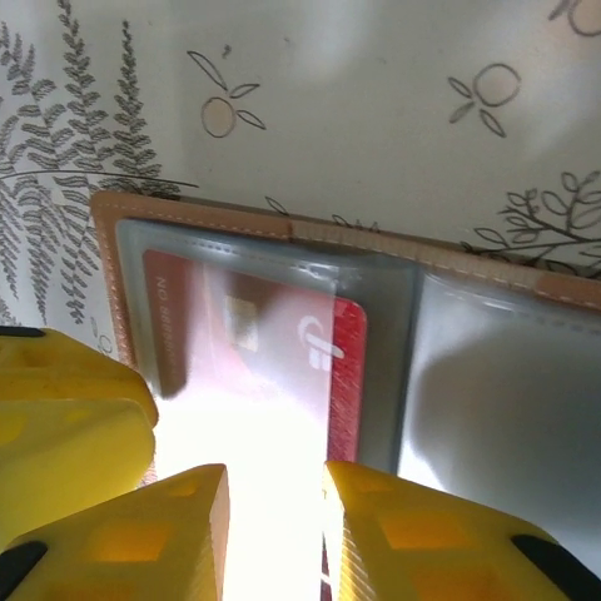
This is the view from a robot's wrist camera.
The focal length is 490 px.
(1) How much more forward travel do the fingers need to be level with the red credit card at pixel (234, 331)? Report lengths in meters. Roughly is fine. Return JSON.
Solution: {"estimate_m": 0.02}
(2) Give the two-axis move, ignoring depth, that centers the gripper on the red credit card at pixel (234, 331). Report lengths in meters. Roughly is fine. Return JSON. Count right and up as positive.
Solution: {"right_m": -0.01, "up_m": 0.02}
